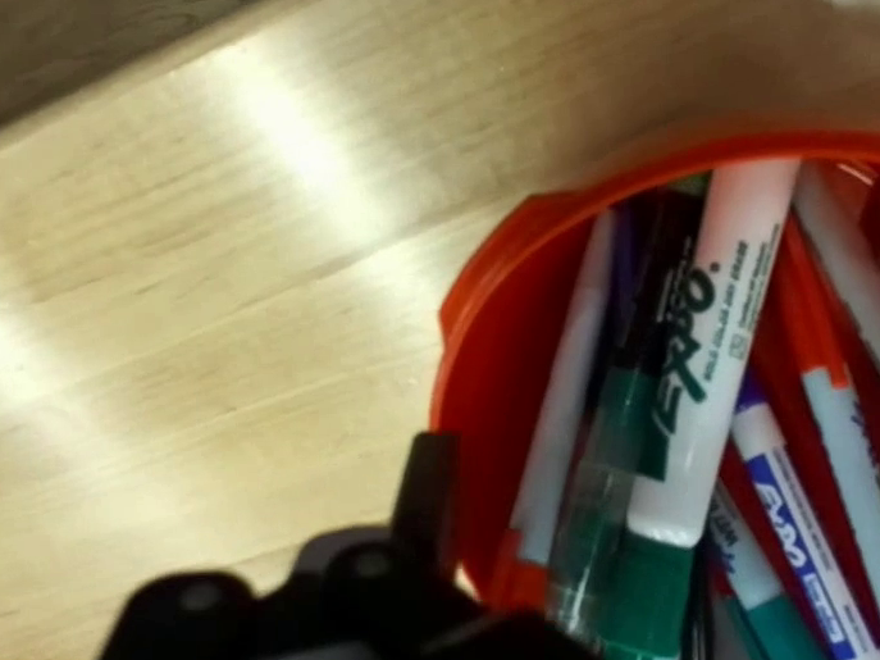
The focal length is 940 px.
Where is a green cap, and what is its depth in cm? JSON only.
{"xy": [643, 609], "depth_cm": 19.0}
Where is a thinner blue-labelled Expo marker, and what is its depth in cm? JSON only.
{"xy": [757, 436], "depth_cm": 20.4}
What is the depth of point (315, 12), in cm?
22.5
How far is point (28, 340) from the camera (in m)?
0.28
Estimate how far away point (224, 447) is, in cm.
29.5
